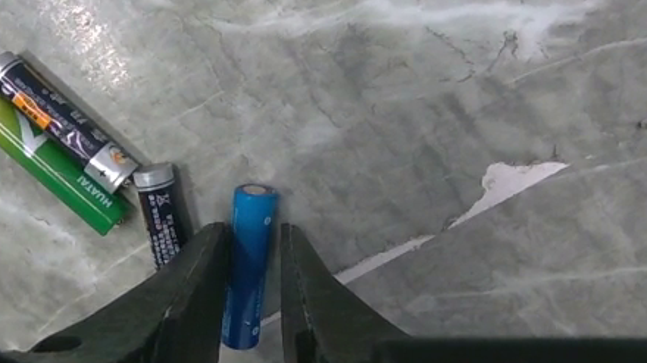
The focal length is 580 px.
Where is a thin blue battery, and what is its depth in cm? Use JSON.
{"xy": [255, 200], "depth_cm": 14.3}
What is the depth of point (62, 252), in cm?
15.8
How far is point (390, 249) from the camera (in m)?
0.150
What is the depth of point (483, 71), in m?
0.136
